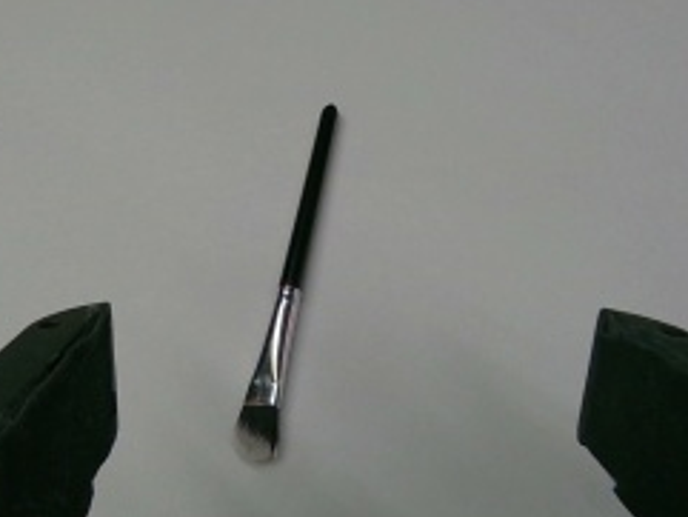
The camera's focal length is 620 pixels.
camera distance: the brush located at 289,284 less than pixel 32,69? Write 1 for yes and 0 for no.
1
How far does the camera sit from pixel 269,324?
Approximately 18.5 centimeters.
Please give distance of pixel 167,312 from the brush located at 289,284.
approx 3.9 centimeters
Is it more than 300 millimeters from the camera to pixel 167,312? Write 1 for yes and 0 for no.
0
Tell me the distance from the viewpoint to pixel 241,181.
Around 23.1 centimeters.
